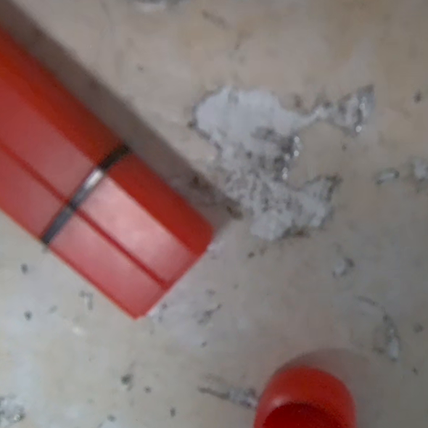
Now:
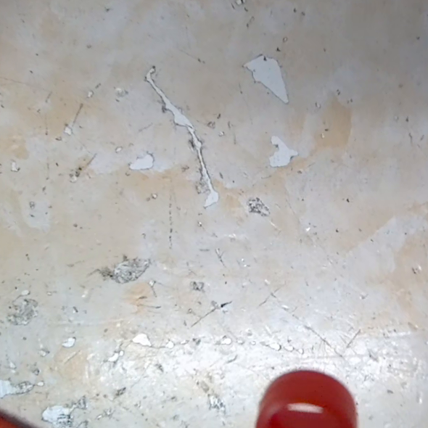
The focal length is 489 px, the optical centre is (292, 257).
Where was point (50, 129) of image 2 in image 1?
out of view
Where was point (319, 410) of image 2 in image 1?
moved
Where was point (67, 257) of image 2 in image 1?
out of view
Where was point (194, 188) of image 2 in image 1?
out of view
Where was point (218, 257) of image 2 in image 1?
out of view
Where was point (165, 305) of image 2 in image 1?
out of view
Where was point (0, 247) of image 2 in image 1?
out of view
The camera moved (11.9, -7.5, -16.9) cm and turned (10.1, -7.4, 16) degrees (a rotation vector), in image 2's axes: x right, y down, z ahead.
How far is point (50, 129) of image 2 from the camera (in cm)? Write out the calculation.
Same point in image 1: out of view, so can't triangulate
Estimated depth ≈ 20.5 cm
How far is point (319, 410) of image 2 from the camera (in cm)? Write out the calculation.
Same point in image 1: it moved, so can't triangulate
Estimated depth ≈ 6.8 cm
